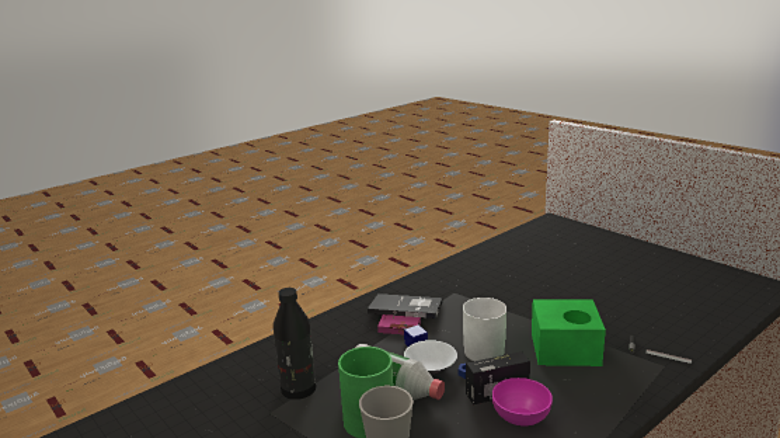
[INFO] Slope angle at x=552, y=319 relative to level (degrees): 0°
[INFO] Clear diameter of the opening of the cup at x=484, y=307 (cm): 8cm
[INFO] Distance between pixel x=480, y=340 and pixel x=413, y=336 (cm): 13cm
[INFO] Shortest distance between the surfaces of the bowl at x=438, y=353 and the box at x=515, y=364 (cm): 5cm
